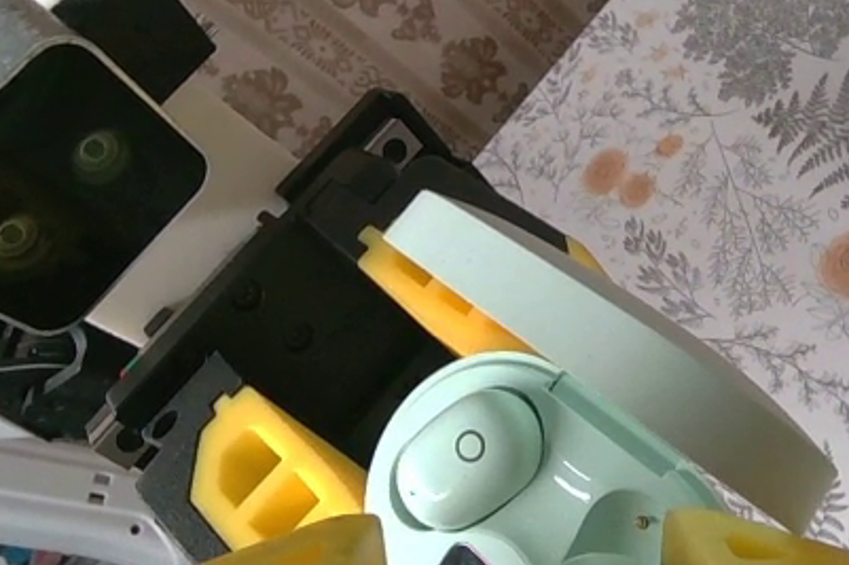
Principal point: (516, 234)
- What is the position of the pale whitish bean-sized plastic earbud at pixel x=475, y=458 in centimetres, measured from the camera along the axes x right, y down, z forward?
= (-0.5, 2.9, 10.9)
